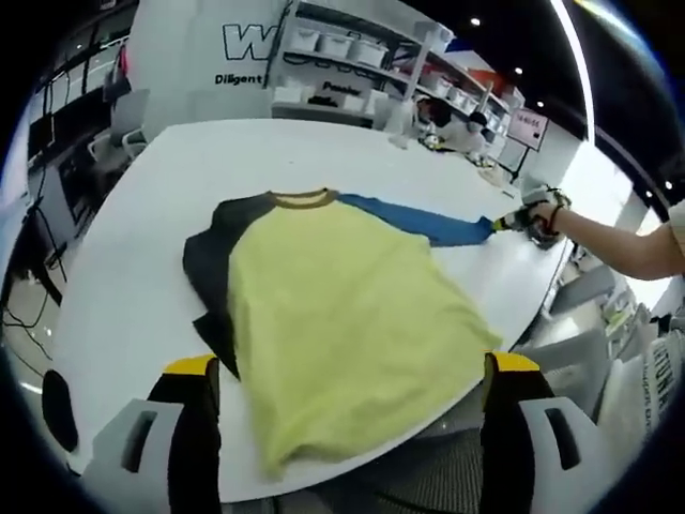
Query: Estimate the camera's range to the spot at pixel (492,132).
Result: The depth is 10.7 ft.
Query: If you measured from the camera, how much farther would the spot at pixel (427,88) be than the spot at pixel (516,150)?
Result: The spot at pixel (427,88) is 1.7 ft farther back.
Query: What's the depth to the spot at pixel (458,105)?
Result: 8.1 ft or so.
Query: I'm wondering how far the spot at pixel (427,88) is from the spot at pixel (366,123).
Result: Around 3.4 ft, point to point.
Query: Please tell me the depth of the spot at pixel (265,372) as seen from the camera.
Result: 0.6 ft, roughly.
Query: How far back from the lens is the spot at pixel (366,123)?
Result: Roughly 8.2 ft from the viewpoint.
